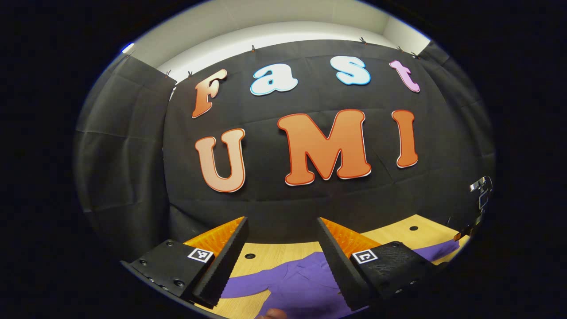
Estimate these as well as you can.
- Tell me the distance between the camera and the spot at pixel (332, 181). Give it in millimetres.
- Around 188 mm.
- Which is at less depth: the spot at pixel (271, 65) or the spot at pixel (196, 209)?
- The spot at pixel (271, 65).
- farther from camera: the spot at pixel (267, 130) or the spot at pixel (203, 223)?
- The spot at pixel (203, 223).
